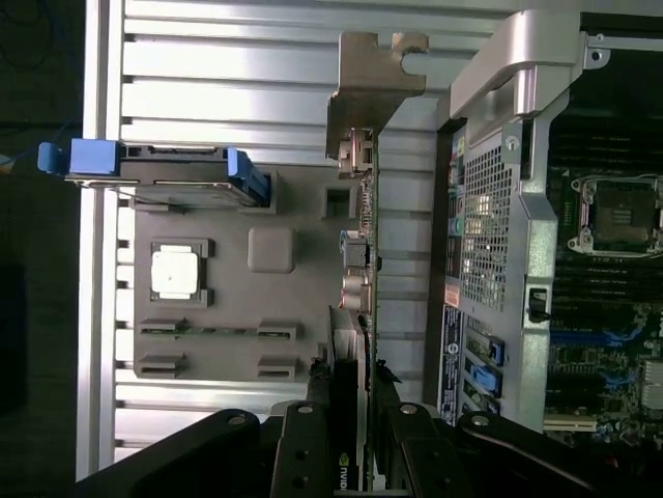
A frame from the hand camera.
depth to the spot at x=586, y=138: 14.9in
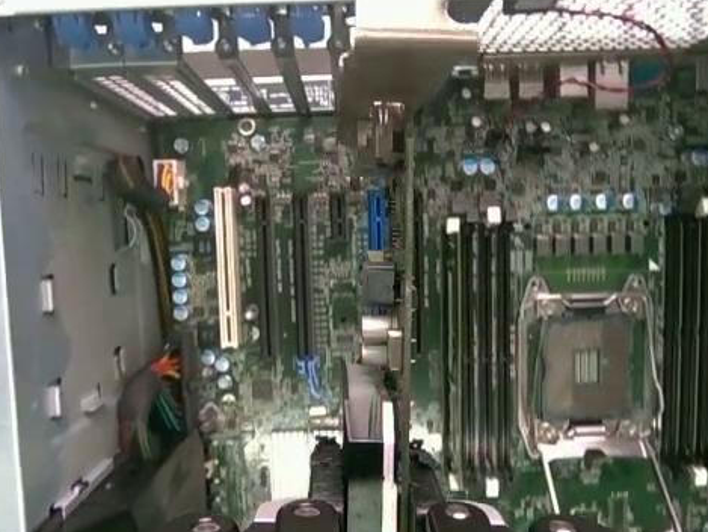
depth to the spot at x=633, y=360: 13.1in
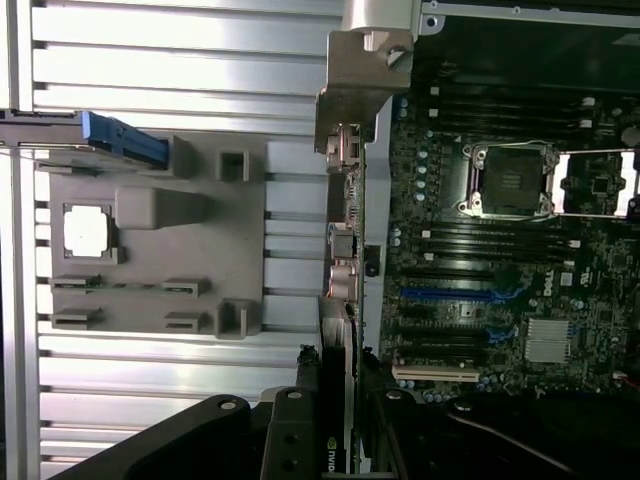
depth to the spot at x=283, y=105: 15.7in
